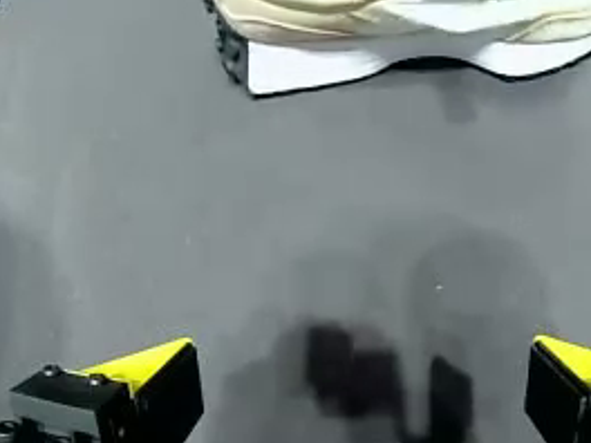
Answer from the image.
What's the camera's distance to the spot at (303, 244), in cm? 25.2
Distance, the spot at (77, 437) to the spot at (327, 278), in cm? 18.2
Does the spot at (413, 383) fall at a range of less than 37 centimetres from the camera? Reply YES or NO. YES.
